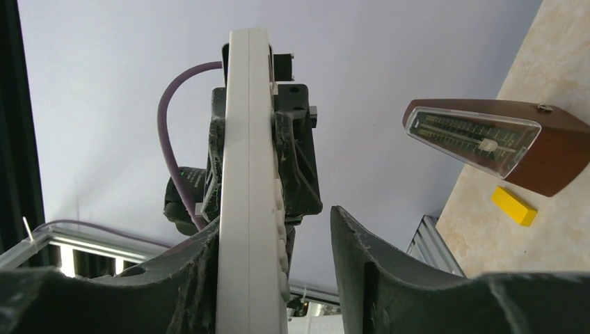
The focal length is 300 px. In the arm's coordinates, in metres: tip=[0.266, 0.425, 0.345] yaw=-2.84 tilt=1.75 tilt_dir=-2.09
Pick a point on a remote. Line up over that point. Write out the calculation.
Remote: at (249, 174)
Where the gripper would land: (287, 210)
Offset right in the image: about 0.016 m (measured parallel to the ground, though from here the point appears left of the landing spot)
Offset up in the image: about -0.037 m (measured parallel to the ground, though from here the point appears above the landing spot)
Image right, in the arm's axes = (cos(yaw), sin(yaw)) = (cos(-2.84), sin(-2.84)) = (-0.955, -0.297)
Image up, in the arm's axes = (-sin(yaw), cos(yaw)) = (0.297, -0.955)
Move = offset right * image right + offset up * image up = 0.016 * (-0.955, -0.297) + (-0.037) * (0.297, -0.955) = (-0.026, 0.031) m
Goal = tip + move = (0.266, 0.425) + (-0.026, 0.031) = (0.240, 0.456) m
Length of the move = sqrt((-0.026)^2 + 0.031^2) = 0.040 m
Lined up already (within 0.02 m)? 0.040 >= 0.02, so no
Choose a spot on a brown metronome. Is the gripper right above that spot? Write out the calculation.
Brown metronome: at (487, 142)
Where the gripper would land: (287, 210)
Offset right in the image: about 0.104 m
Offset up in the image: about 0.214 m
Image right, in the arm's axes = (cos(yaw), sin(yaw)) = (cos(-2.84), sin(-2.84)) = (-0.955, -0.297)
Image up, in the arm's axes = (-sin(yaw), cos(yaw)) = (0.297, -0.955)
Move = offset right * image right + offset up * image up = 0.104 * (-0.955, -0.297) + 0.214 * (0.297, -0.955) = (-0.036, -0.235) m
Goal = tip + move = (0.266, 0.425) + (-0.036, -0.235) = (0.230, 0.190) m
Length of the move = sqrt((-0.036)^2 + (-0.235)^2) = 0.238 m
Lined up (within 0.02 m)? 0.238 >= 0.02, so no
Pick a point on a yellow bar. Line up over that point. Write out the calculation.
Yellow bar: at (513, 205)
Where the gripper would land: (287, 210)
Offset right in the image: about 0.040 m
Offset up in the image: about 0.268 m
Image right, in the arm's axes = (cos(yaw), sin(yaw)) = (cos(-2.84), sin(-2.84)) = (-0.955, -0.297)
Image up, in the arm's axes = (-sin(yaw), cos(yaw)) = (0.297, -0.955)
Move = offset right * image right + offset up * image up = 0.040 * (-0.955, -0.297) + 0.268 * (0.297, -0.955) = (0.041, -0.268) m
Goal = tip + move = (0.266, 0.425) + (0.041, -0.268) = (0.307, 0.157) m
Length of the move = sqrt(0.041^2 + (-0.268)^2) = 0.271 m
Lined up already (within 0.02 m)? 0.271 >= 0.02, so no
